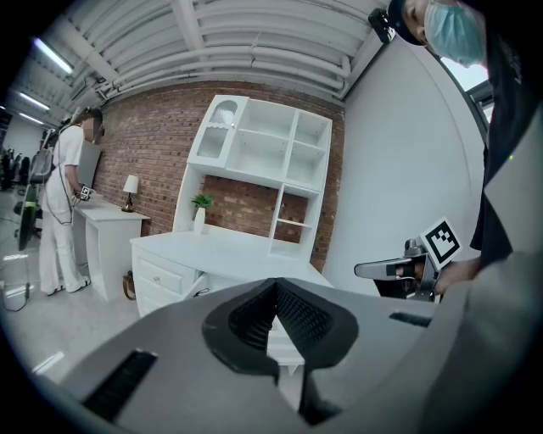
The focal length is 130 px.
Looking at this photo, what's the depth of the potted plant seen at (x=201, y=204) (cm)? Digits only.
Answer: 91.5
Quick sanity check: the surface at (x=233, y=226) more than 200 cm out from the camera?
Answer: Nope
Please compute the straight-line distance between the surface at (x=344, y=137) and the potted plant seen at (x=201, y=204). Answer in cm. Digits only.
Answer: 164.0
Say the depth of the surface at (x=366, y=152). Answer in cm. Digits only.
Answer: 88.8
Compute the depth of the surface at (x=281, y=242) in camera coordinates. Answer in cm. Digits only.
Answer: 109.7
